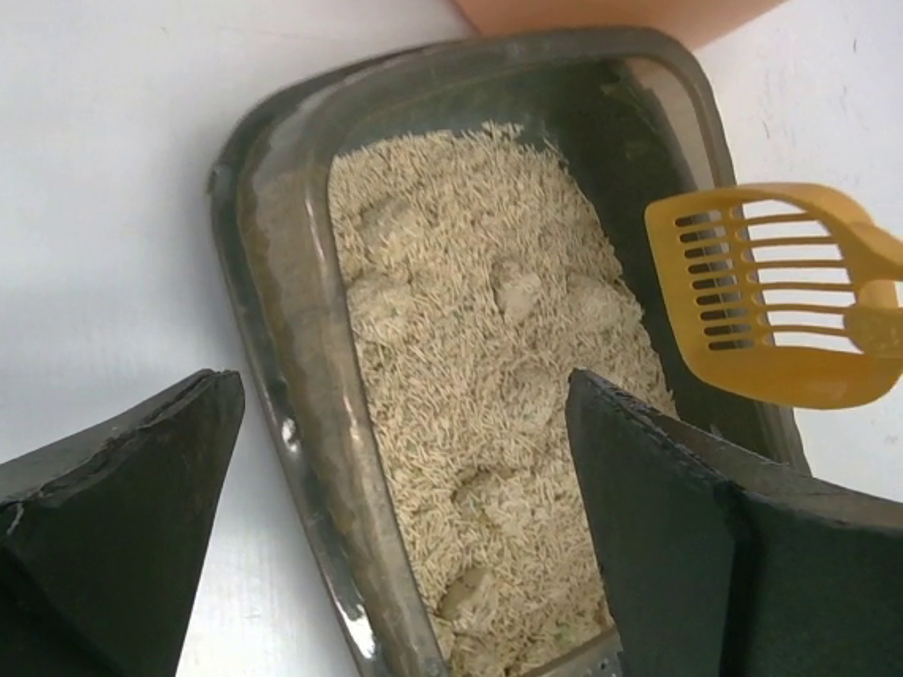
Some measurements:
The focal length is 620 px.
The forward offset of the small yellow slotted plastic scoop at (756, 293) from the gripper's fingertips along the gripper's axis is 10.5 cm.
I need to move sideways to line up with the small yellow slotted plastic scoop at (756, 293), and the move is 16.3 cm to the right.
